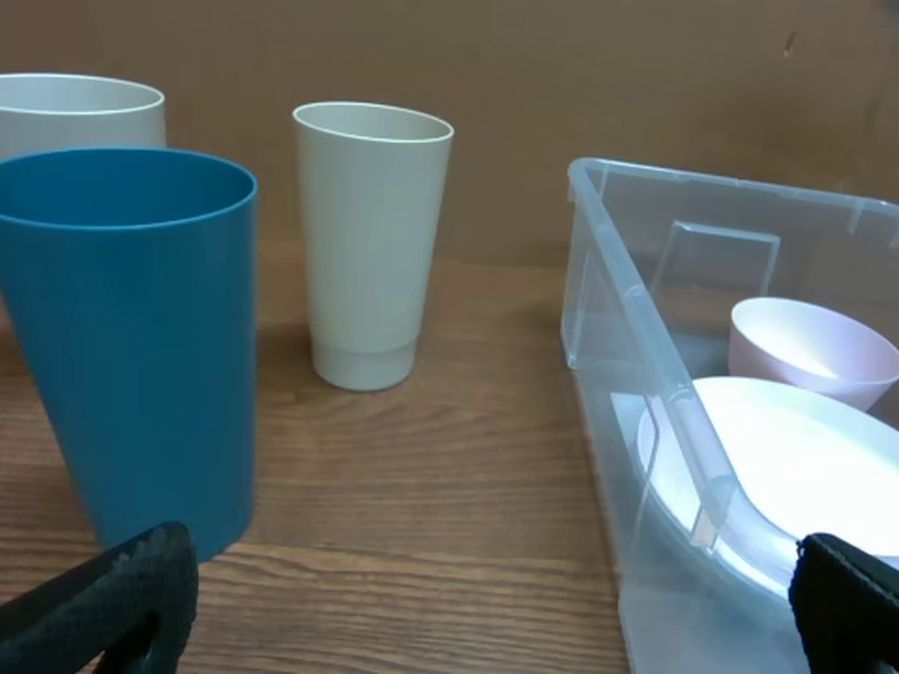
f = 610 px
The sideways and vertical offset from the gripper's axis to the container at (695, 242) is 15.8 cm right and 7.4 cm down.
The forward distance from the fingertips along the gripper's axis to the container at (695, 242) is 40.6 cm.
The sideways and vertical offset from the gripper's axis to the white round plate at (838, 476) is 19.6 cm right and 15.4 cm down.
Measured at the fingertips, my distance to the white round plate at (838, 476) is 32.6 cm.
